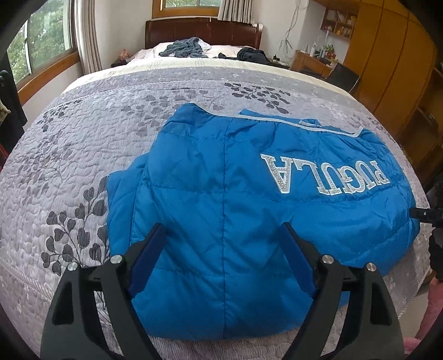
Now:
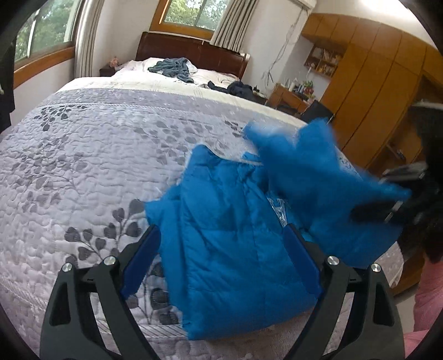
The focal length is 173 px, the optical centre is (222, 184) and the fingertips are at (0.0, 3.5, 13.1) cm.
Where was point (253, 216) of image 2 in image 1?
[227, 174]
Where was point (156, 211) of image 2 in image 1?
[114, 181]
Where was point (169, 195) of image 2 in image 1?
[136, 163]
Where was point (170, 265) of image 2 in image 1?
[115, 235]
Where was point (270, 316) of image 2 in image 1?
[232, 324]
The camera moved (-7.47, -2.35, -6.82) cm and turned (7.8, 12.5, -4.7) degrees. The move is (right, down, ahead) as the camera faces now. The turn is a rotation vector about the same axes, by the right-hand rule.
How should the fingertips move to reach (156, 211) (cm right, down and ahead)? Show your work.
Match in image 1: (114, 181)
Lens distortion: too large to triangulate
Estimated depth ≈ 19.9 cm
Right of the camera ≈ -8.1 cm
Down from the camera ≈ 3.3 cm
From the fingertips = (right, down, depth) − fingertips = (-8.1, 3.3, 19.9) − (0.0, 3.5, 13.1) = (-8.1, -0.2, 6.8) cm
Between the fingers? no
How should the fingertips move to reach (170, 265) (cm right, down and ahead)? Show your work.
Match in image 1: (115, 235)
Lens distortion: too large to triangulate
Estimated depth ≈ 16.3 cm
Right of the camera ≈ -5.5 cm
Down from the camera ≈ 8.5 cm
From the fingertips = (right, down, depth) − fingertips = (-5.5, 8.5, 16.3) − (0.0, 3.5, 13.1) = (-5.5, 5.0, 3.2) cm
Between the fingers? no
